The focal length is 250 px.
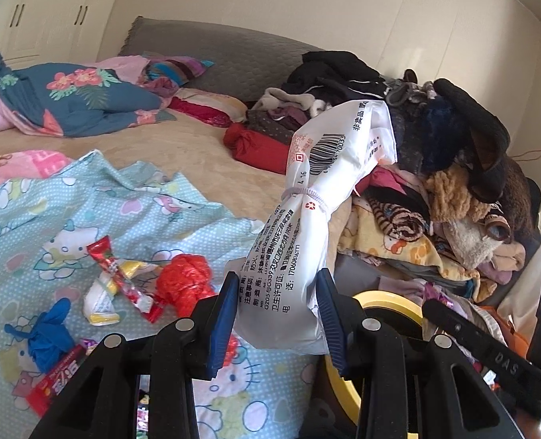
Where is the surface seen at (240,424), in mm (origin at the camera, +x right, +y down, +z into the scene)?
(-29, 196, 173)

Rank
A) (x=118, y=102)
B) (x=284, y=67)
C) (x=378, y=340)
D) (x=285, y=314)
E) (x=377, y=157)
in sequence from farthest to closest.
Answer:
(x=284, y=67) → (x=118, y=102) → (x=377, y=157) → (x=285, y=314) → (x=378, y=340)

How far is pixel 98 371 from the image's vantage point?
0.157 ft

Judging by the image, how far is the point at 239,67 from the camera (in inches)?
52.23

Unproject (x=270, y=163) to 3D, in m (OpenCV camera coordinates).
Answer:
(0.000, -0.180, 0.777)

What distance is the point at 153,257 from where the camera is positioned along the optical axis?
312mm

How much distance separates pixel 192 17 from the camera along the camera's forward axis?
1440mm

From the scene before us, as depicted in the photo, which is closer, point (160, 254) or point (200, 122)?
point (160, 254)

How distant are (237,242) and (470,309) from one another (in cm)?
87.6

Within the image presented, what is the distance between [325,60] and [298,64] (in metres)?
0.365

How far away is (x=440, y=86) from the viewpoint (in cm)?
72.5

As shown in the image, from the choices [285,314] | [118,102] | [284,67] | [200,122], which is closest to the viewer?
[285,314]

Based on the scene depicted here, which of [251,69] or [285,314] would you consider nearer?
[285,314]

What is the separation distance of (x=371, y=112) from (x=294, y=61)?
1437 mm

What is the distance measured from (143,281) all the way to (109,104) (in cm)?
72.9

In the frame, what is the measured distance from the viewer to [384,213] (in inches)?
32.56

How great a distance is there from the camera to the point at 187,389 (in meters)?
0.050

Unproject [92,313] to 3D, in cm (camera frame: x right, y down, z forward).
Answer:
(-18.8, 9.8, 19.5)

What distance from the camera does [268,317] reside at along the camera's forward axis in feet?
0.355

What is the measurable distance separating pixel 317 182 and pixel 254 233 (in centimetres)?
30.1

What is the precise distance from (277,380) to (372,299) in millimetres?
210

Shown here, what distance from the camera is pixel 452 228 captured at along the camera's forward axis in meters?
0.732

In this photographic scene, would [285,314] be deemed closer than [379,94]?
Yes
